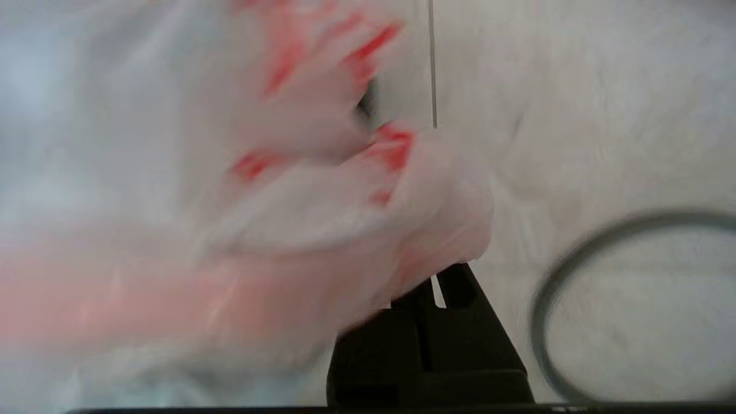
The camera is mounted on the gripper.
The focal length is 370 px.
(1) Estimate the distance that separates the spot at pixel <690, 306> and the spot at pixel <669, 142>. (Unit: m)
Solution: 0.172 m
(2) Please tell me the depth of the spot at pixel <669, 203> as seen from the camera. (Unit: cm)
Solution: 32.3 cm
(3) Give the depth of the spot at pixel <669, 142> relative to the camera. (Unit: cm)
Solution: 30.4 cm
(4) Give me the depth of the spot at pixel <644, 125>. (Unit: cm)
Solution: 30.2 cm
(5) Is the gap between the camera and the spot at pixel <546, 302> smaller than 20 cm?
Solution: No
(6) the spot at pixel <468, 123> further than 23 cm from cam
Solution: Yes
